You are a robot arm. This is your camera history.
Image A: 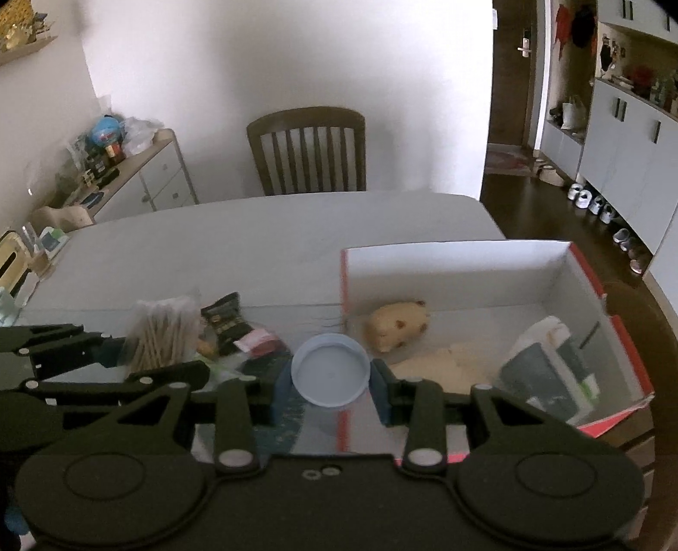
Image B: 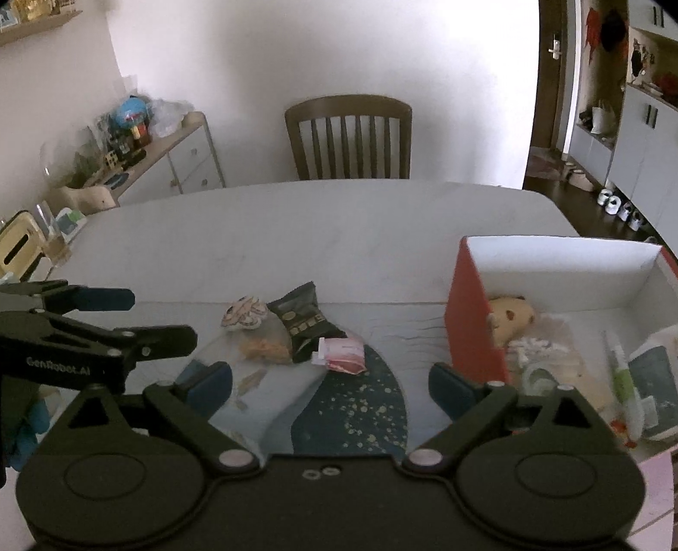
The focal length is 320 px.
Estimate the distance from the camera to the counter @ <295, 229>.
47.4cm

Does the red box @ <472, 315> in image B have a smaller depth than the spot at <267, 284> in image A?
yes

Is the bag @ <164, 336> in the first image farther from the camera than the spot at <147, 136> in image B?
no

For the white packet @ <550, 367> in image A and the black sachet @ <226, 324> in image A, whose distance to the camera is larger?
the black sachet

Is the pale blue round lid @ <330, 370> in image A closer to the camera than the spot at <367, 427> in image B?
yes

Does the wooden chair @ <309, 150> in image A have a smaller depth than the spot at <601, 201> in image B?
yes

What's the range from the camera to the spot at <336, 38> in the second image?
86.4cm

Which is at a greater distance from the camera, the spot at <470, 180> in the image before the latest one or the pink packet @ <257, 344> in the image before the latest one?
the spot at <470, 180> in the image before the latest one

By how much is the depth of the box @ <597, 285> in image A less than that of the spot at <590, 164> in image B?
163.4cm

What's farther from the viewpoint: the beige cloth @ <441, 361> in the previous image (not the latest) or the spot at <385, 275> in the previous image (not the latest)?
the spot at <385, 275> in the previous image (not the latest)

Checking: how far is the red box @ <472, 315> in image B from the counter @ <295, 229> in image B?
31.1cm

